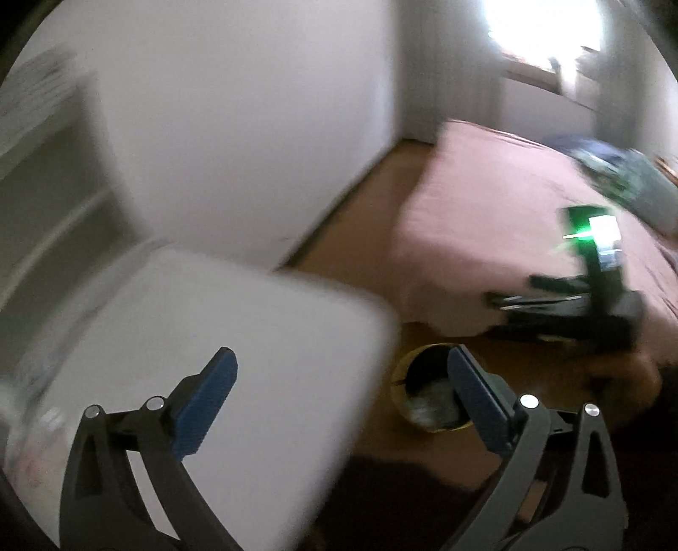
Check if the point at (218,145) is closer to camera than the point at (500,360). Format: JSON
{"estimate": true}

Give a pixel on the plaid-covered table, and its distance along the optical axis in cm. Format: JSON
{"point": null, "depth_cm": null}

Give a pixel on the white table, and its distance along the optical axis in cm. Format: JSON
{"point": [220, 339], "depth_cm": 23.1}

